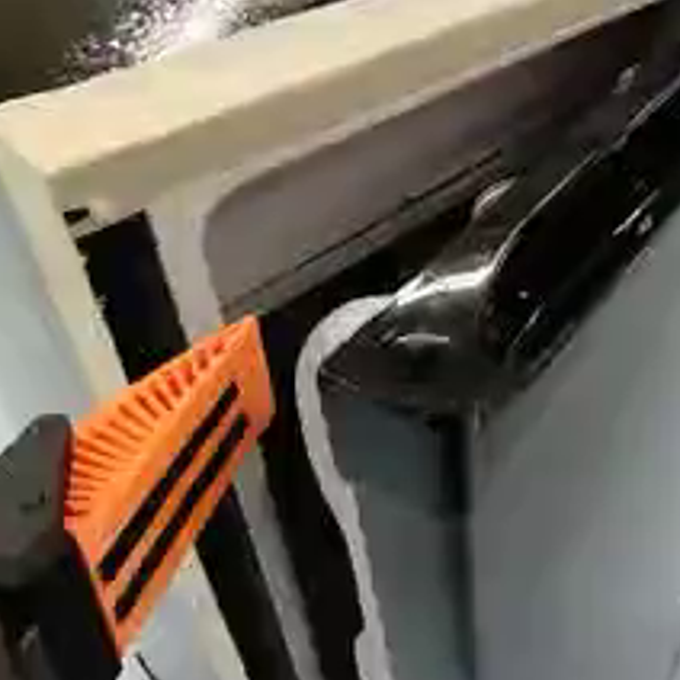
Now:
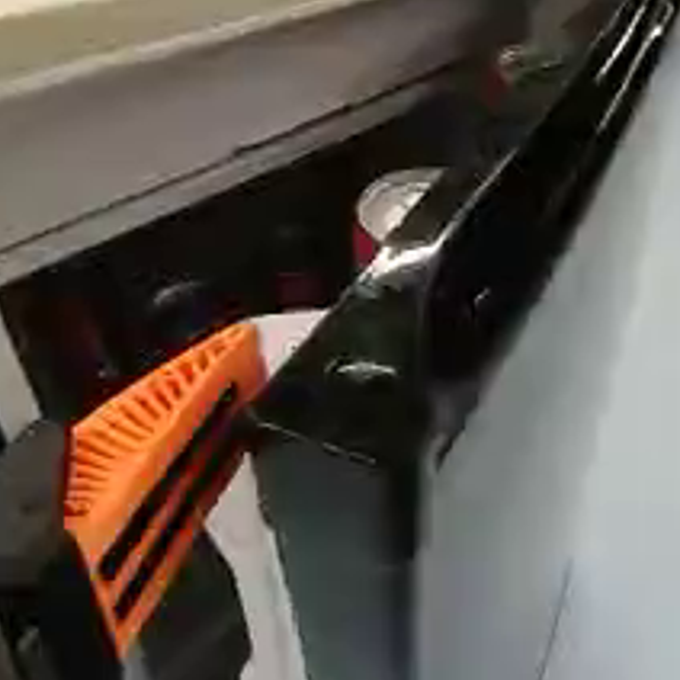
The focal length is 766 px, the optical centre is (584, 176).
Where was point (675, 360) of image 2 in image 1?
out of view
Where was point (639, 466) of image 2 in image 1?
out of view
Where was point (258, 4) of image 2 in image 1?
[465, 63]
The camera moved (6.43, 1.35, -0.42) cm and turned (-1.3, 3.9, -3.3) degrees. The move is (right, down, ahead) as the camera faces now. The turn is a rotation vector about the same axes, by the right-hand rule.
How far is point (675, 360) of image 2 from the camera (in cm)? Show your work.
In image 1: out of view, so can't triangulate
Depth by eye ≈ 122.0 cm
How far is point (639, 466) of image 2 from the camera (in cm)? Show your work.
In image 1: out of view, so can't triangulate
Depth by eye ≈ 104.8 cm
